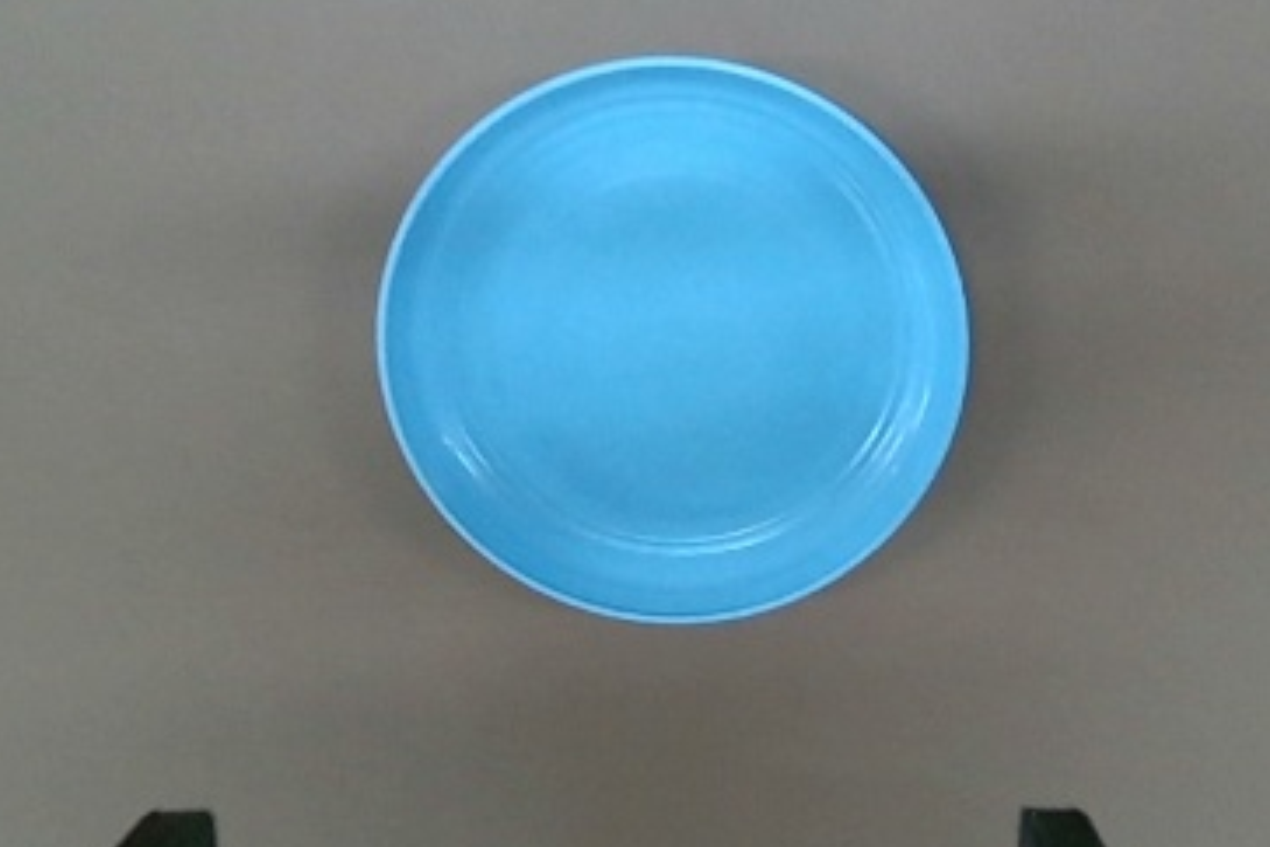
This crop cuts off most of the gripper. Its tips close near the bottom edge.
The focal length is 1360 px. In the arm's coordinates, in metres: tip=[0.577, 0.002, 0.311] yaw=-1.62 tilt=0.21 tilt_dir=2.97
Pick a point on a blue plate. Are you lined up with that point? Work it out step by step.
Blue plate: pixel (676, 313)
Spot straight below the gripper: (699, 239)
Gap right in the image ≈ -0.008 m
Gap up in the image ≈ -0.025 m
Image right, in the arm's axes = (cos(yaw), sin(yaw)) = (cos(-1.62), sin(-1.62)) = (-0.049, -0.999)
Image up, in the arm's axes = (-sin(yaw), cos(yaw)) = (0.999, -0.049)
Move = gap right * image right + gap up * image up = -0.008 * (-0.049, -0.999) + (-0.025) * (0.999, -0.049) = (-0.025, 0.009) m
Goal = tip + move = (0.577, 0.002) + (-0.025, 0.009) = (0.552, 0.011) m
Length of the move = sqrt((-0.025)^2 + 0.009^2) = 0.027 m
Lined up (within 0.02 m)? 0.027 >= 0.02, so no
